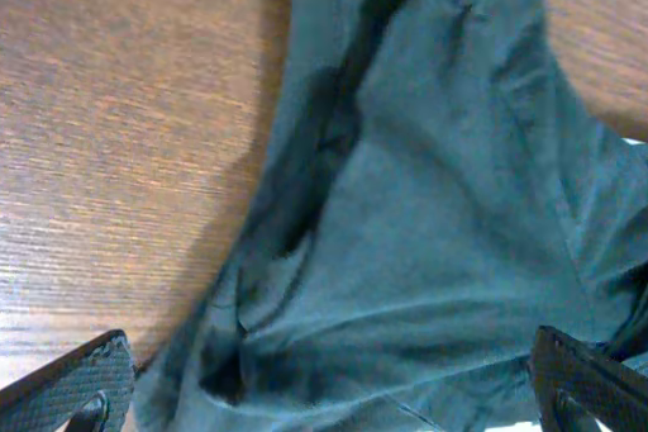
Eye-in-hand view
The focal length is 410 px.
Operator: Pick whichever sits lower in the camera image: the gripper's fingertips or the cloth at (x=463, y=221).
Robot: the gripper's fingertips
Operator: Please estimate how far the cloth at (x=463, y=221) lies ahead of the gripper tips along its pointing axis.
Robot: 9.6 centimetres
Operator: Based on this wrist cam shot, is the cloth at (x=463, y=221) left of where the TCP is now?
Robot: no
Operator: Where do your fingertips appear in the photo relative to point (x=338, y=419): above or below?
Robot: above
